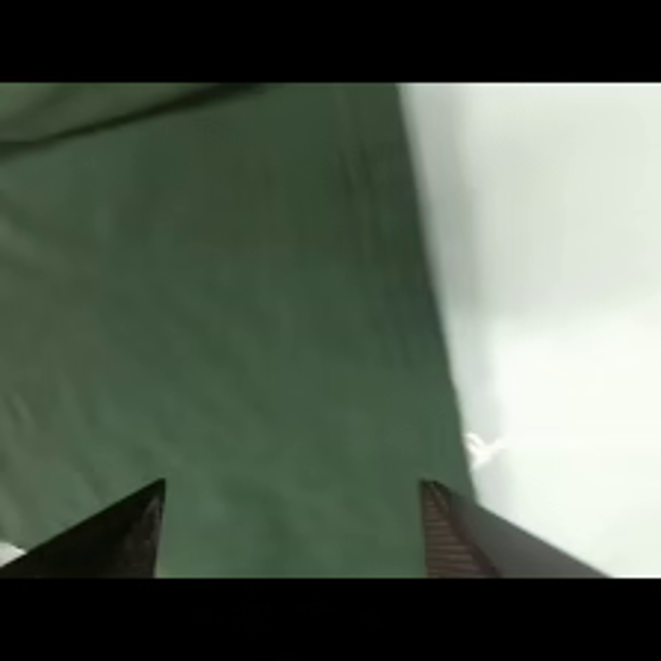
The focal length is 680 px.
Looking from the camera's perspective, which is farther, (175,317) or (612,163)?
(175,317)

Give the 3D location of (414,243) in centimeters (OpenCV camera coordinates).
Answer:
(3.8, -3.7, 20.3)

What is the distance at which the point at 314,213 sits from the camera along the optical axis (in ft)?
0.72

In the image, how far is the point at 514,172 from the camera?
180 mm

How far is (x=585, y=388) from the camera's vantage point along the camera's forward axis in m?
0.19

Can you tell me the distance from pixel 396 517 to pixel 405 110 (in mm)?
141

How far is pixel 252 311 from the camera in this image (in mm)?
251

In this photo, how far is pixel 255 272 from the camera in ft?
0.80

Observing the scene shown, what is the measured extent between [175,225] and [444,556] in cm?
15.5

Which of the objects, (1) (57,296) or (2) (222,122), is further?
(1) (57,296)

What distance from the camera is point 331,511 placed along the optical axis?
0.878 ft

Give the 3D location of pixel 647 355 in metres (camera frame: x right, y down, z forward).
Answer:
(0.095, -0.003, 0.178)

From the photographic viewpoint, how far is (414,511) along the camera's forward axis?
9.59 inches

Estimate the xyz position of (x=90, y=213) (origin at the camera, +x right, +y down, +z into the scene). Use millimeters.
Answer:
(-82, -64, 280)

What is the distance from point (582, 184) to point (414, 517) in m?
0.13

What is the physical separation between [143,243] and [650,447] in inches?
7.54

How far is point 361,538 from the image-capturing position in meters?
0.26

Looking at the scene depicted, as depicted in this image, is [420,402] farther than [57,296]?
No

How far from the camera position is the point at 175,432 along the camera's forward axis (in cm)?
30.4

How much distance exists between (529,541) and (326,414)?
0.11 metres

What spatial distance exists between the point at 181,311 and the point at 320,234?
7.7 cm
